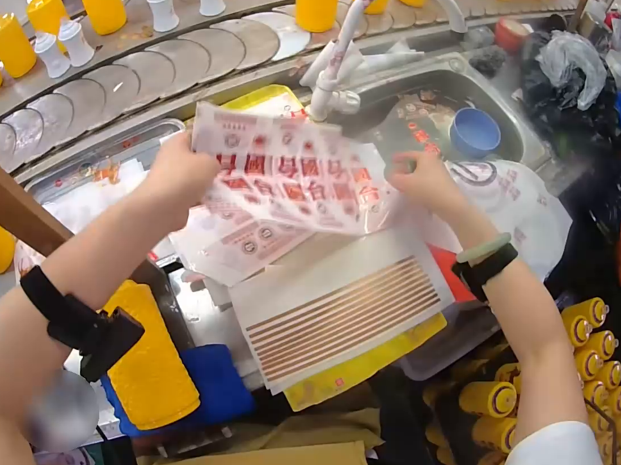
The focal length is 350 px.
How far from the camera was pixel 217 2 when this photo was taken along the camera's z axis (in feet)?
2.059

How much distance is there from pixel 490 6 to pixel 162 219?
3.741 ft

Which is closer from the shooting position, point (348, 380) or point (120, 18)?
point (348, 380)

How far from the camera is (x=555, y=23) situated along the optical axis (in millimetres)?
806

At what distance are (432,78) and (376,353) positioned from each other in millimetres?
599

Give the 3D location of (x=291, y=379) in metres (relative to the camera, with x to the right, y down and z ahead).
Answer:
(-0.022, 0.192, 0.426)

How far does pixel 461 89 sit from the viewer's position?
0.705 m

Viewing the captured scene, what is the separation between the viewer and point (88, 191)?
508 mm

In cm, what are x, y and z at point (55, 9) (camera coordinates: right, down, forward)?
(-54.2, -46.5, 47.6)

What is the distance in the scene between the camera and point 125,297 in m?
0.323

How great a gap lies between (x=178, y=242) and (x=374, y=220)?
284 millimetres

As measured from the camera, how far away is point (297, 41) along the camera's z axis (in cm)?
65.5

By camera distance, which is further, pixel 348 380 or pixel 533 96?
pixel 533 96

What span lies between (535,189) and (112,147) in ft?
2.595

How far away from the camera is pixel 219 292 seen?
1.488ft

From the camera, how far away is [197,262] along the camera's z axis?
0.461 m

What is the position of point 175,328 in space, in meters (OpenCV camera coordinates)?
(-0.181, 0.135, 0.440)

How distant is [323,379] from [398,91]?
0.581 metres

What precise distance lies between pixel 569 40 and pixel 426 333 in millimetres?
718

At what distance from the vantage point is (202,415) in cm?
34.4
